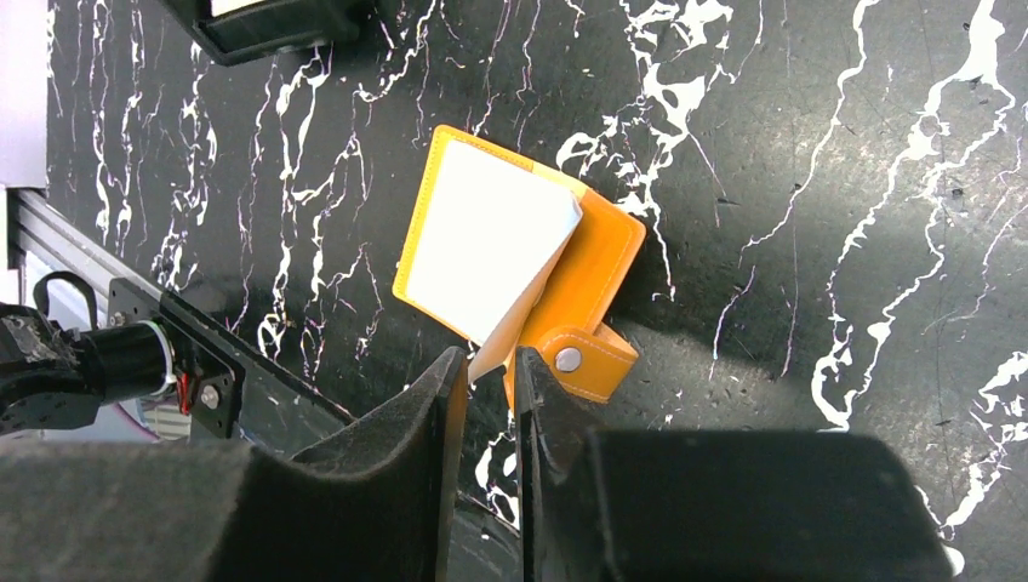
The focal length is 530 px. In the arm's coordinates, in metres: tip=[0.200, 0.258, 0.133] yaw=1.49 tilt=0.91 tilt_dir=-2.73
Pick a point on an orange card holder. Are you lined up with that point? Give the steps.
Orange card holder: pixel (606, 260)
Going straight down, the gripper lands at: (581, 326)
Error right in the picture: about 0.010 m
Error up in the picture: about 0.026 m
Picture right, in the arm's axes = (cos(yaw), sin(yaw)) = (cos(1.49), sin(1.49)) = (0.081, 0.997)
Picture up, in the arm's axes = (-sin(yaw), cos(yaw)) = (-0.997, 0.081)
Move = error right * picture right + error up * picture up = 0.010 * (0.081, 0.997) + 0.026 * (-0.997, 0.081) = (-0.025, 0.012) m
New position = tip + move = (0.200, 0.258) + (-0.025, 0.012) = (0.175, 0.270) m
Distance to move = sqrt((-0.025)^2 + 0.012^2) = 0.028 m
Lined up (within 0.02 m)? 0.028 >= 0.02, so no
